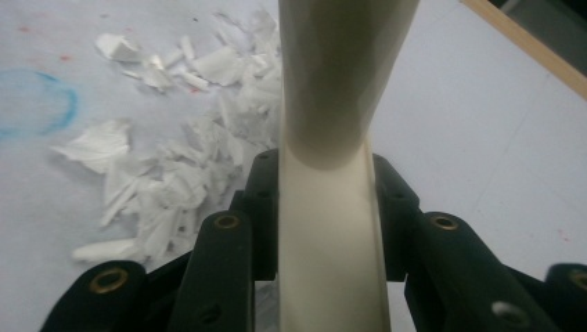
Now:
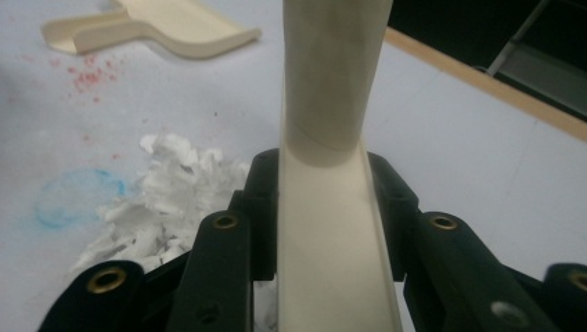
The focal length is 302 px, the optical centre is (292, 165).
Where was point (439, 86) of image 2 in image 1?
[455, 20]
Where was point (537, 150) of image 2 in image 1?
[542, 106]
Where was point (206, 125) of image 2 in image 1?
[183, 31]
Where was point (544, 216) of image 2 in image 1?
[534, 177]
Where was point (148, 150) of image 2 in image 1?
[107, 53]
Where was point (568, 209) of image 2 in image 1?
[557, 171]
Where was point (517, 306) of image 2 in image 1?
on the gripper
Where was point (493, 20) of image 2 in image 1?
out of view
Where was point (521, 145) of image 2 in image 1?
[527, 100]
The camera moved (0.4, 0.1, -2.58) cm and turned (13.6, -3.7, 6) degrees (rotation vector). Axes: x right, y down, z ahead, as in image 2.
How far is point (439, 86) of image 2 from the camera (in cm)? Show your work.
Same point in image 1: (455, 20)
Lens distortion: small
Without the rotation = (455, 20) rotated by (-13.6, 3.7, -6) degrees = (454, 81)
Parallax in x = 454 - 439 = 15 px
Pixels from centre = 454 - 292 = 162 px
Depth = (focal length × move right - pixels from centre × move ahead) / parallax = (302 × 0.4 - 162 × (-2.58)) / 15 = (120.8 - (-417.96)) / 15 = 538.76 / 15 = 35.9 cm
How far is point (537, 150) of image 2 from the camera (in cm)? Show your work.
Same point in image 1: (542, 106)
Lens distortion: small
Without the rotation = (542, 106) rotated by (-13.6, 3.7, -6) degrees = (565, 150)
Parallax in x = 565 - 537 = 28 px
Pixels from centre = 565 - 292 = 273 px
Depth = (focal length × move right - pixels from centre × move ahead) / parallax = (302 × 0.4 - 273 × (-2.58)) / 28 = (120.8 - (-704.34)) / 28 = 825.14 / 28 = 29.5 cm
